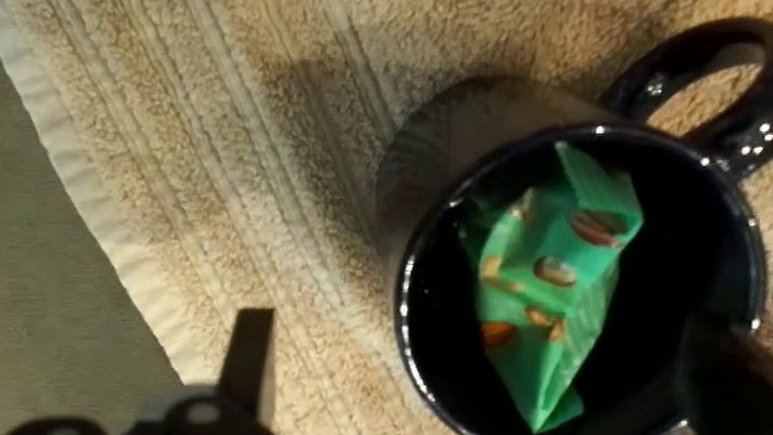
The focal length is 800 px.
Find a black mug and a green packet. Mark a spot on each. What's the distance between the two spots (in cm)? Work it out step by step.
Black mug: at (471, 148), depth: about 18.3 cm
Green packet: at (549, 241), depth: about 19.5 cm
Difference across the image: about 3.0 cm
Depth difference = 19.5 - 18.3 = 1.2 cm
Total distance = sqrt(difference across the image^2 + depth difference^2) = sqrt(3.0^2 + 1.2^2) = 3.2 cm
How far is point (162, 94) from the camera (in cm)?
26.3
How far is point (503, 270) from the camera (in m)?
0.203
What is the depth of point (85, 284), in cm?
110.7
